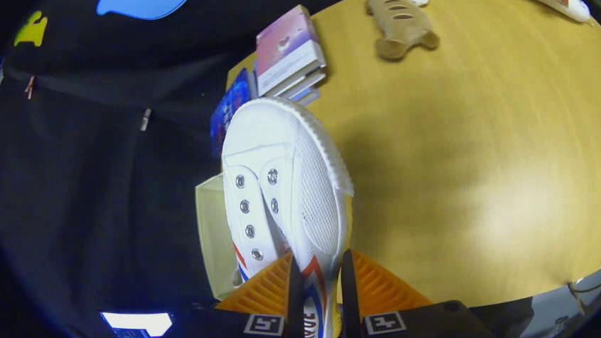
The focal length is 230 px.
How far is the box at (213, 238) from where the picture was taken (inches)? Roughly 17.9 inches.
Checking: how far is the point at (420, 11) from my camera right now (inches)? Roughly 11.5 inches.
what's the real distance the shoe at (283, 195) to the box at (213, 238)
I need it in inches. Roughly 15.8 inches.
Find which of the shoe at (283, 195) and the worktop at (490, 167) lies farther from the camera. The worktop.
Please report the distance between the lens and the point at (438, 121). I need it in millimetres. Roughly 313 millimetres.
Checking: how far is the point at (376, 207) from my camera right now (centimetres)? Roughly 37.7 centimetres.
